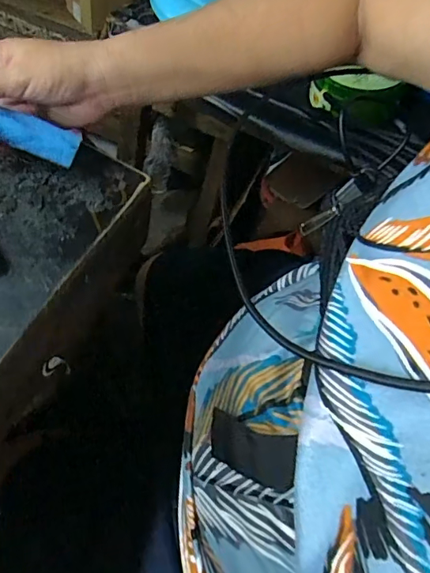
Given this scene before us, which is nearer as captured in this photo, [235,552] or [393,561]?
[393,561]

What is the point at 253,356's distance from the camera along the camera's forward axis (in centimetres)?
33.7

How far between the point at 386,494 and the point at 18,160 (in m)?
0.301

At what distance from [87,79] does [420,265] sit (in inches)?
9.38

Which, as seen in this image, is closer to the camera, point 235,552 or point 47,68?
point 47,68

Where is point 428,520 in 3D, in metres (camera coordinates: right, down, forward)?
(0.076, 0.082, 0.201)

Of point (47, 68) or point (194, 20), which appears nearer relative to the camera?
point (47, 68)

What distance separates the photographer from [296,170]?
0.872m

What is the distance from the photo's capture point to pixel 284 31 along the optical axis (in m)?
0.319

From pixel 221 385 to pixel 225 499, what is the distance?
0.067 meters

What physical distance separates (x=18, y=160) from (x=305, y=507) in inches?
11.18

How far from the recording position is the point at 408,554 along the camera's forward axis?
198 mm

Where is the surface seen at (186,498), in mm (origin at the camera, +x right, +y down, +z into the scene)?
(-23, 142, 356)

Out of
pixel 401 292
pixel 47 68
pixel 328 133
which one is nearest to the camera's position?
pixel 401 292

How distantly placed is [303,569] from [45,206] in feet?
0.819

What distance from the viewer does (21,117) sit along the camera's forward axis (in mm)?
299

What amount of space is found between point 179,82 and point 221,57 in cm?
3.7

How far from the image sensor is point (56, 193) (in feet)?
1.050

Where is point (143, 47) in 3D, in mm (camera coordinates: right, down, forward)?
(-52, -179, 311)

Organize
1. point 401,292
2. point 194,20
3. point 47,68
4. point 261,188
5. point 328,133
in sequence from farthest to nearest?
point 261,188 > point 328,133 > point 194,20 > point 47,68 > point 401,292

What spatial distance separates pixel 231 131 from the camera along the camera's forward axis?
871 mm

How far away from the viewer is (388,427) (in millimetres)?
236

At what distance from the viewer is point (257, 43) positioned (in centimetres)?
32.2
